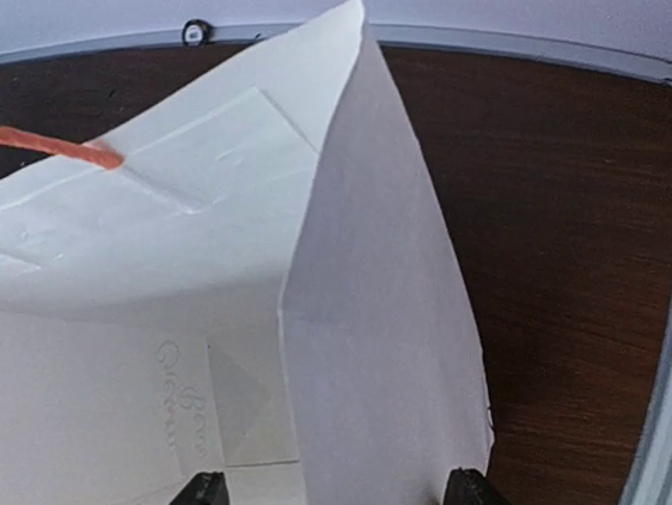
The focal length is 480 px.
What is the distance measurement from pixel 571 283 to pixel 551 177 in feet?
0.26

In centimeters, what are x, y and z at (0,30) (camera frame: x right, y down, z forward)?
(-58.2, -38.3, 62.2)

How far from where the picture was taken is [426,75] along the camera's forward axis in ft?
1.24

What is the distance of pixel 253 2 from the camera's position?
0.44m

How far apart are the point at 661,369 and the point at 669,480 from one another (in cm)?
8.2

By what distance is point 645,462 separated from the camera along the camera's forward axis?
0.834 feet

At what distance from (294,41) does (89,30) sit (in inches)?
26.10

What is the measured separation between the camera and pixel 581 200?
31.0 cm

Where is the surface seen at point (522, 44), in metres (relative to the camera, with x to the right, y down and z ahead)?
(0.162, -0.179, 0.364)

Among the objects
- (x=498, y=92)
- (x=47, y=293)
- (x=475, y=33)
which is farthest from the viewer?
(x=475, y=33)

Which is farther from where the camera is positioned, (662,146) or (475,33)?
(475,33)

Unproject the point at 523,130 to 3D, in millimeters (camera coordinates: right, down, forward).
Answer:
(143, -93, 337)

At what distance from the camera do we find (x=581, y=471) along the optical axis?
0.870 feet

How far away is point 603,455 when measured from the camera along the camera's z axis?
263 millimetres

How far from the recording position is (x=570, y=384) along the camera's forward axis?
0.929 feet

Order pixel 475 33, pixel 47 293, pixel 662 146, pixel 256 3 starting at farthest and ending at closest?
pixel 256 3, pixel 475 33, pixel 662 146, pixel 47 293

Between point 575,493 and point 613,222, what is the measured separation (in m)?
0.19

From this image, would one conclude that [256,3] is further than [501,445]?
Yes

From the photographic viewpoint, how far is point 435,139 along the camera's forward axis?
360mm

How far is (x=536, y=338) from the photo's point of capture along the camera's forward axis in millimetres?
299

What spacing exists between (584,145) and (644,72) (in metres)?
0.10

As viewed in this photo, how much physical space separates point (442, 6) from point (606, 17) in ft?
0.47

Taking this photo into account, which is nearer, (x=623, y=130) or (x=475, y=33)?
(x=623, y=130)
